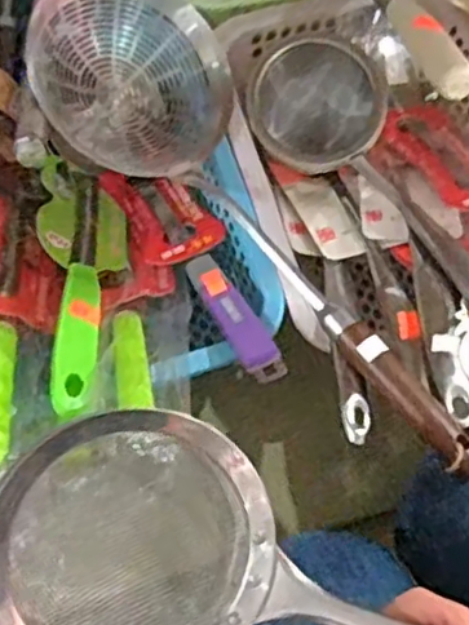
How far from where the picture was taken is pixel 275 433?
0.592 metres

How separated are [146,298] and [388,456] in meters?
0.202

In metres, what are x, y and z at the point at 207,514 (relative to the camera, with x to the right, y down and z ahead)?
(-0.013, 0.101, 0.407)

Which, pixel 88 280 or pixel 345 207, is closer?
pixel 88 280

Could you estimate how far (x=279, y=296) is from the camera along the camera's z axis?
1.801 ft

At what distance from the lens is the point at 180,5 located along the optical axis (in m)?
0.599

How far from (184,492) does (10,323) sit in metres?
0.189

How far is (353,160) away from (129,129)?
0.549ft

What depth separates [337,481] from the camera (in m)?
0.570

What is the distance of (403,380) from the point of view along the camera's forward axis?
47.6 cm

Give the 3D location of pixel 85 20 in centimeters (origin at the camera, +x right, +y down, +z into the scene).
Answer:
(-10.6, -20.9, 59.5)

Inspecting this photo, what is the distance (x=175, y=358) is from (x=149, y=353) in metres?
0.018

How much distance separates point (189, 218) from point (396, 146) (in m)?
0.174

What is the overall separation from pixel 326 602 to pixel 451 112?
0.443 meters

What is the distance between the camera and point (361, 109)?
62.0 cm

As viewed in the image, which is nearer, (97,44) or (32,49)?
(32,49)

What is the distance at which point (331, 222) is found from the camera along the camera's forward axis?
58.7 centimetres

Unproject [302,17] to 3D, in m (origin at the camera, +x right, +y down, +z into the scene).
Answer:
(0.056, -0.239, 0.662)

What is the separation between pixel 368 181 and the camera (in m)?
0.602

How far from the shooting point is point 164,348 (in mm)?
524
